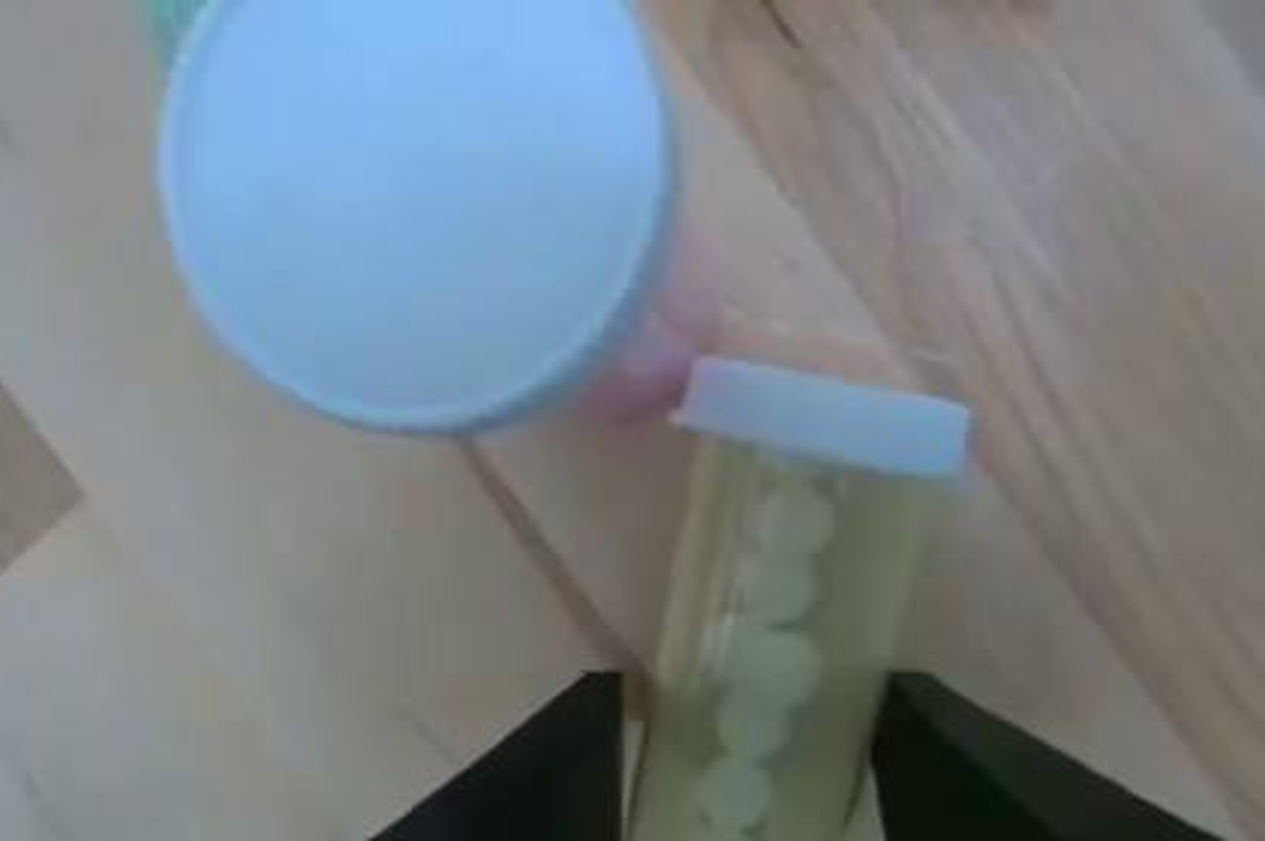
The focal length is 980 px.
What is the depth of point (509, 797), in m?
0.07
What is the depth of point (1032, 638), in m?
0.10
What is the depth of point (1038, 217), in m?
0.10
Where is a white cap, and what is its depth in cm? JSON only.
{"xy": [416, 145], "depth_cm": 4.2}
